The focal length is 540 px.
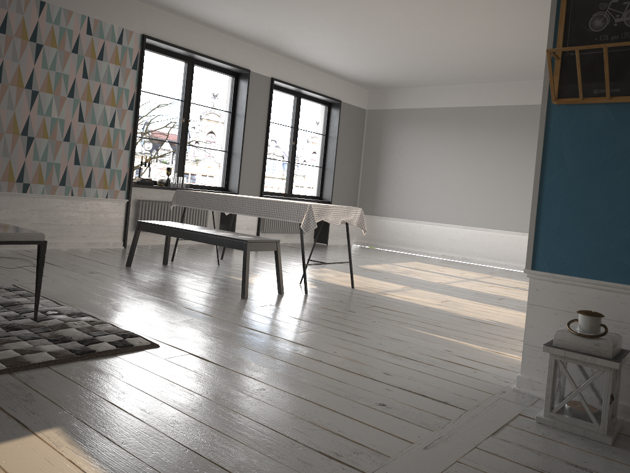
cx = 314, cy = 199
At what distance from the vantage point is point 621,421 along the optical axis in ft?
7.56

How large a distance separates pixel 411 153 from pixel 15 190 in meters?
6.50

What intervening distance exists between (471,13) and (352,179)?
4.85 metres

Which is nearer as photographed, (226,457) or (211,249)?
(226,457)

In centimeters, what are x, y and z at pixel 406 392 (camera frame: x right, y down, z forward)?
(42, 88, 249)

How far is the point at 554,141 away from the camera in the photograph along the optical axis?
263 cm

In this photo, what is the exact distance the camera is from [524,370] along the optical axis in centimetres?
266

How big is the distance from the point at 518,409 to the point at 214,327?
1.76 metres

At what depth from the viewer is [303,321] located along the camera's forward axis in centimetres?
371

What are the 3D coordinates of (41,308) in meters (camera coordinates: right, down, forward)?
(-1.64, 0.65, 3.27)

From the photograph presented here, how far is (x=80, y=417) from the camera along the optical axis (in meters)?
1.91

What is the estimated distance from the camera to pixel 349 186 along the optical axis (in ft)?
33.8

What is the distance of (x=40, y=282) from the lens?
300 centimetres

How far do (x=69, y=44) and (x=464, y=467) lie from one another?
585 centimetres

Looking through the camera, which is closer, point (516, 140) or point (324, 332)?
point (324, 332)

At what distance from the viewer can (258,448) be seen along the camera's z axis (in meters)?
1.81

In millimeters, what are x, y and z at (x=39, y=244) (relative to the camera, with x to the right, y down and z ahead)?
(-1514, 250, 2986)

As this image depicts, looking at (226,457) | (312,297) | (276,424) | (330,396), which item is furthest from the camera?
(312,297)

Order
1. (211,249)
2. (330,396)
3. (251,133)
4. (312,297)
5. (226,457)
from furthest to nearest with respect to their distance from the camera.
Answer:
(251,133) → (211,249) → (312,297) → (330,396) → (226,457)

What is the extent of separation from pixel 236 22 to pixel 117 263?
3477 millimetres

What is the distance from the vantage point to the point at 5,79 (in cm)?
550

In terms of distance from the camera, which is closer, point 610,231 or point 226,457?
point 226,457

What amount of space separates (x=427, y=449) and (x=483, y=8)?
197 inches
